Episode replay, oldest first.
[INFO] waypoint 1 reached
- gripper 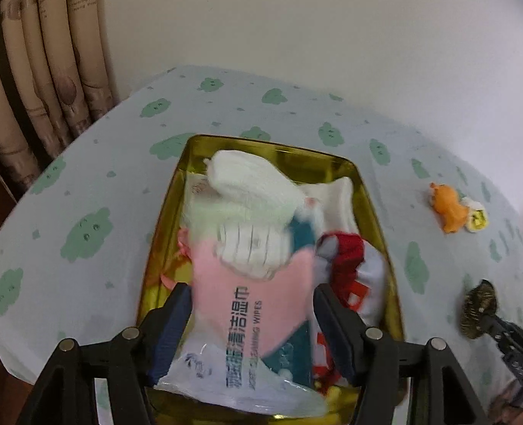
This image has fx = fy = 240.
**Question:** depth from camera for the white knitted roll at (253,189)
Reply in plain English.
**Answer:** I'd say 17.3 cm.

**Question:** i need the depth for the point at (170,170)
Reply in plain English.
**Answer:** It's 25.1 cm away.

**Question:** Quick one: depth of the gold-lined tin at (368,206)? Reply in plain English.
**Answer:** Roughly 20.6 cm from the viewpoint.

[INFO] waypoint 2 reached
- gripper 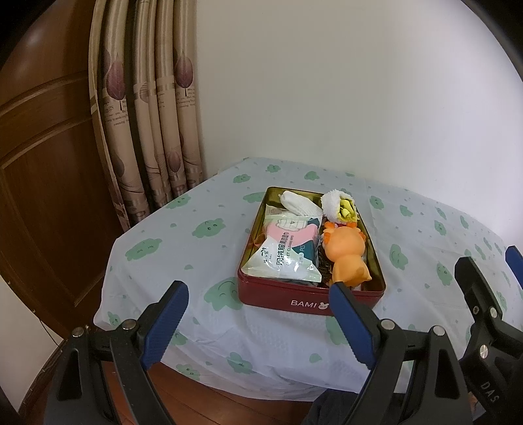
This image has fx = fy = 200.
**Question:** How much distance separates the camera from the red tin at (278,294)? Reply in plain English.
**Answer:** Around 21.3 cm.

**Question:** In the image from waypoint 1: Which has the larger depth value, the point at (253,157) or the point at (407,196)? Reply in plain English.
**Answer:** It's the point at (407,196).

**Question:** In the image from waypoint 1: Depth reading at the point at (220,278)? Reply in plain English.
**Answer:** It's roughly 13.0 cm from the lens.

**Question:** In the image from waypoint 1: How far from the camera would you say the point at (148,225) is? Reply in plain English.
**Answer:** 20.2 cm.

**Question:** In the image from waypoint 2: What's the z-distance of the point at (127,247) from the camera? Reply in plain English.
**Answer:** That's 31.0 cm.

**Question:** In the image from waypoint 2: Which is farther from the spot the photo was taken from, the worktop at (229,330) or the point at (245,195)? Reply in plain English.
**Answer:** The point at (245,195) sits farther back.

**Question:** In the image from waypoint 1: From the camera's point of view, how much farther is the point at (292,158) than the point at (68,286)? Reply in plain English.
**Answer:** Roughly 9.2 cm.

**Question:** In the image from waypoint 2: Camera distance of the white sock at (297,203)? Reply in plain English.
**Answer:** Its depth is about 33.3 cm.

